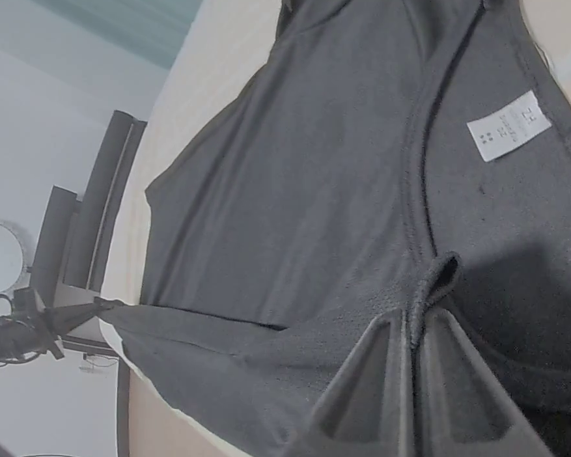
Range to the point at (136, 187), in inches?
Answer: 34.4 in
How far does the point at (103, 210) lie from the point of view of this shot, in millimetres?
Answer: 2182 mm
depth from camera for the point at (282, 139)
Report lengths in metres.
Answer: 0.267 m
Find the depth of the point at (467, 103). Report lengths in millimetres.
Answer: 131 mm
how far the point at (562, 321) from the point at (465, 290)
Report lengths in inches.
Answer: 1.6 in
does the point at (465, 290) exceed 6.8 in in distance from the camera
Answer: no
